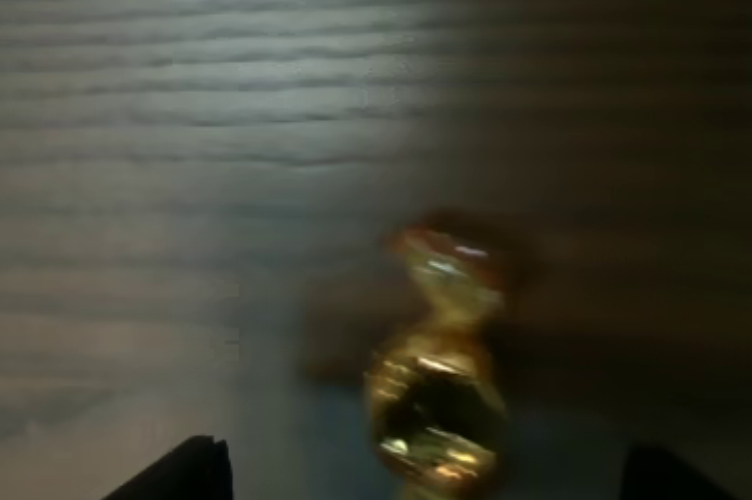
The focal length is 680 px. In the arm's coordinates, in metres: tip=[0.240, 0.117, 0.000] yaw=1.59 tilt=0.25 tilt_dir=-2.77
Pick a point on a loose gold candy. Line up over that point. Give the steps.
Loose gold candy: pixel (437, 399)
Where the gripper would land: (440, 421)
Gap right in the picture: about -0.001 m
Gap up in the picture: about 0.004 m
Picture right, in the arm's axes = (cos(yaw), sin(yaw)) = (cos(1.59), sin(1.59)) = (-0.019, 1.000)
Picture up, in the arm's axes = (-sin(yaw), cos(yaw)) = (-1.000, -0.019)
Move = gap right * picture right + gap up * picture up = -0.001 * (-0.019, 1.000) + 0.004 * (-1.000, -0.019) = (-0.004, -0.001) m
New position = tip + move = (0.240, 0.117) + (-0.004, -0.001) = (0.236, 0.116) m
Distance to move = sqrt((-0.004)^2 + (-0.001)^2) = 0.004 m
Lined up already (within 0.02 m)? 0.004 < 0.02, so yes
